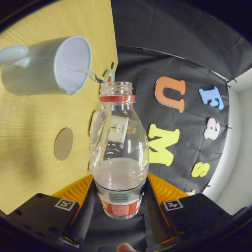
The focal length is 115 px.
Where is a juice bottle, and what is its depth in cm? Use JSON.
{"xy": [119, 154], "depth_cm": 9.2}
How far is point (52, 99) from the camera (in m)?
0.216
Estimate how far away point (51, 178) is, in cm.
23.0
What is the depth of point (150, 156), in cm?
84.4
